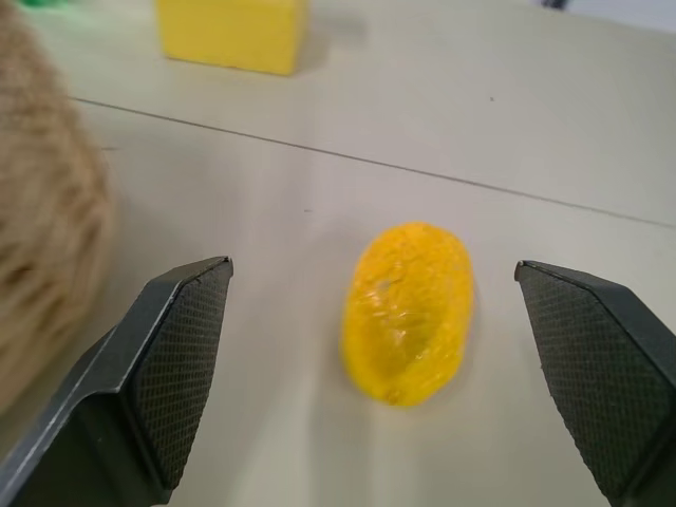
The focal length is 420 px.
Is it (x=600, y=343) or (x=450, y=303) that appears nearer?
(x=600, y=343)

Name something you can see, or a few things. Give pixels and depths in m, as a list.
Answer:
- lemon (410, 312): 0.139 m

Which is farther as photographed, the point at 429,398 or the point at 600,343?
the point at 429,398

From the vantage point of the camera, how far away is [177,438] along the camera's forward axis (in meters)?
0.069

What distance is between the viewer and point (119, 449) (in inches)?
2.30

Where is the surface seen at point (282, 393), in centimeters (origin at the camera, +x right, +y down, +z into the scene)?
(-1.8, 5.0, 14.8)

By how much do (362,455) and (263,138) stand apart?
178mm

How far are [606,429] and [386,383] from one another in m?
0.075

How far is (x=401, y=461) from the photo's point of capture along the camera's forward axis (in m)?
0.137

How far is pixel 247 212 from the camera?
200 mm

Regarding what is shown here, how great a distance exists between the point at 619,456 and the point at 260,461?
0.102 m

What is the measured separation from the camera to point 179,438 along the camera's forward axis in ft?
0.228

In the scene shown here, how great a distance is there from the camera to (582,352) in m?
0.075

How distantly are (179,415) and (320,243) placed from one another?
127mm

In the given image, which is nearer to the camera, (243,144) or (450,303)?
(450,303)

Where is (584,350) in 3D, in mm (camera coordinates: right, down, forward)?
(45, 18, 75)

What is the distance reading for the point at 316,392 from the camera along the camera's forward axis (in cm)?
15.0

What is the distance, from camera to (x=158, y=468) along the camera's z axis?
0.064 meters
